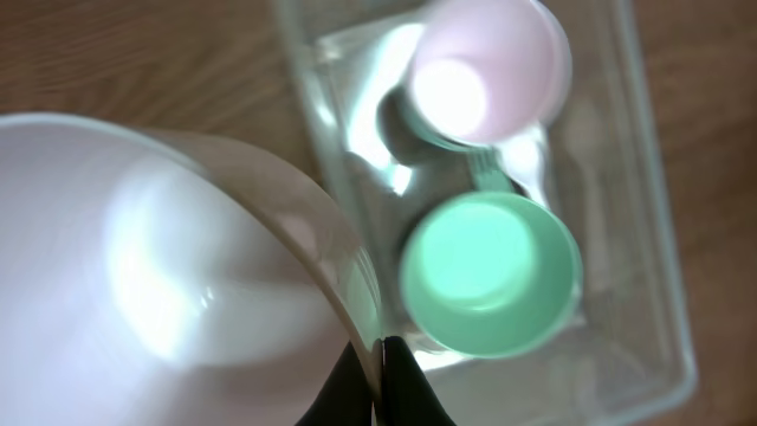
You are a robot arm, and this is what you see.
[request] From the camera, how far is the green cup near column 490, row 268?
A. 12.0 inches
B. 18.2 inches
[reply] A. 12.0 inches
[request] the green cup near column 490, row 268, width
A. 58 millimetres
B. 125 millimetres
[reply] B. 125 millimetres
